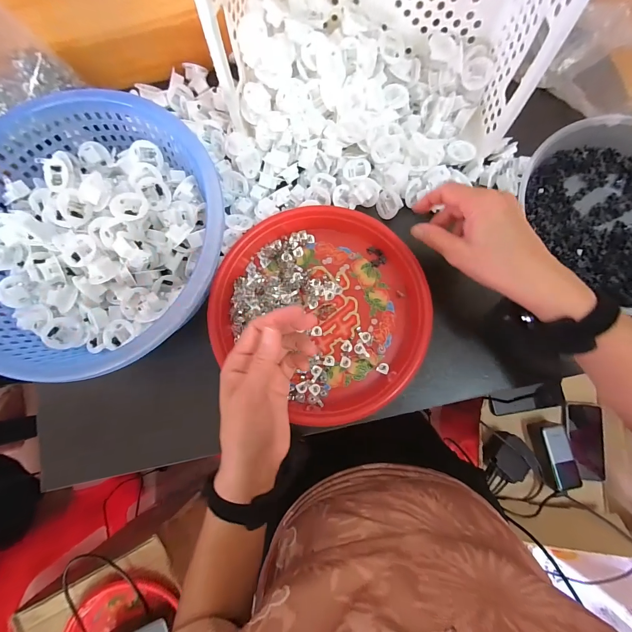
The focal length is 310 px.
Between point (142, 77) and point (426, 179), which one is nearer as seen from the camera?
point (426, 179)

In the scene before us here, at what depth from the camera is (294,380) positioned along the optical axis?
0.350 metres

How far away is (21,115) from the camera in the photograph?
0.313 meters

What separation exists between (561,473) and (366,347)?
2.037 ft

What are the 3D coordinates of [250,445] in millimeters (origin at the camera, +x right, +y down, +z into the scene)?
(-50, 99, 237)

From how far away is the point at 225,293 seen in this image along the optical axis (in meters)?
0.360

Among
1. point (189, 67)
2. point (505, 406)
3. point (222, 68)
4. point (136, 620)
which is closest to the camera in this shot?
point (222, 68)

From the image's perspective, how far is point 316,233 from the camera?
384 millimetres

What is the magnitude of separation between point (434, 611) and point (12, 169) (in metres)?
0.566

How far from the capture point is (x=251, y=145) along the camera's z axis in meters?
0.369

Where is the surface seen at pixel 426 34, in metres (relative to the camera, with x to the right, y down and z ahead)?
(0.128, -0.326, 0.358)

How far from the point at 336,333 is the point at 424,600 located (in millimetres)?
239

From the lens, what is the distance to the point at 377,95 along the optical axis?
35.4cm

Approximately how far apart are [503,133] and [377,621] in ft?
1.548

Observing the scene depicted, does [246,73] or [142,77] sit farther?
[142,77]

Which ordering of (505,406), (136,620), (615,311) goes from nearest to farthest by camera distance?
(615,311) < (136,620) < (505,406)

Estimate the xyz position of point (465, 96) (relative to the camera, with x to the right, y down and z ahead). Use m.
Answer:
(0.183, -0.269, 0.380)

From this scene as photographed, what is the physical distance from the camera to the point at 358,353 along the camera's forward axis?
35.4 cm

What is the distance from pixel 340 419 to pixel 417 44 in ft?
1.473

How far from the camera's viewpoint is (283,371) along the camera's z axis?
0.299 m

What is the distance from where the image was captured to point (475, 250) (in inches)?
10.52

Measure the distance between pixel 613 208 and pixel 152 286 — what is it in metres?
0.543

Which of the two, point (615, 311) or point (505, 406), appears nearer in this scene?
point (615, 311)
